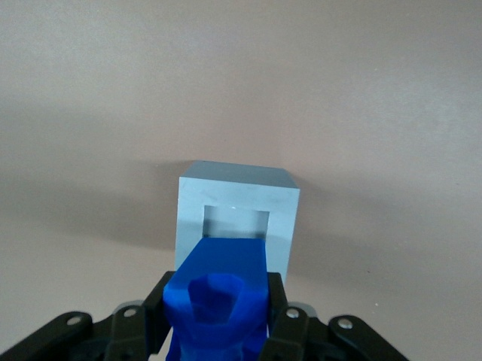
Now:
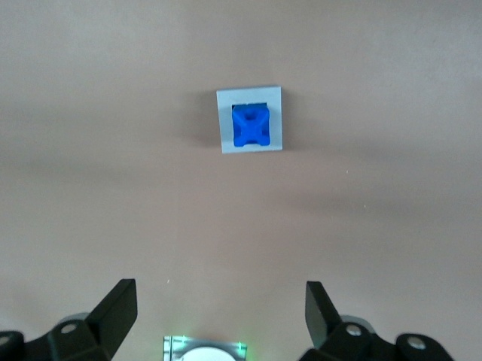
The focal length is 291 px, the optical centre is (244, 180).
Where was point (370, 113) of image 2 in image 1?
[426, 226]
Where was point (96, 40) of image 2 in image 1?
out of view
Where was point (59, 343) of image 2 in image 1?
on the gripper
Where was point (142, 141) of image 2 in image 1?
[50, 228]
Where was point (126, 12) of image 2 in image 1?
[45, 16]
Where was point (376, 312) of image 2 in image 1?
out of view
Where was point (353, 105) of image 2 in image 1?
[401, 212]
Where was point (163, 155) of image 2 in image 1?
[84, 254]
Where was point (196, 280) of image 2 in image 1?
out of view
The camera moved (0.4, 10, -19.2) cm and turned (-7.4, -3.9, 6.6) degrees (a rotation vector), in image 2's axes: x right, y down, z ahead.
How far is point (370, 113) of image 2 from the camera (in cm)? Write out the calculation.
Same point in image 1: (426, 226)
Lens distortion: small
Corrected for the turn = (426, 226) rotated by (7.4, 3.9, -6.6) degrees = (455, 166)
Disparity in x = 455 - 370 = 85 px
Pixels from centre = 455 - 244 = 211 px
Depth = (focal length × move right - pixels from centre × move ahead) / disparity = (291 × 0.4 - 211 × (-19.2)) / 85 = (116.4 - (-4051.2)) / 85 = 4167.6 / 85 = 49.0 cm
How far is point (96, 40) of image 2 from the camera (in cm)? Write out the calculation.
Same point in image 1: out of view, so can't triangulate
Estimated depth ≈ 45.0 cm
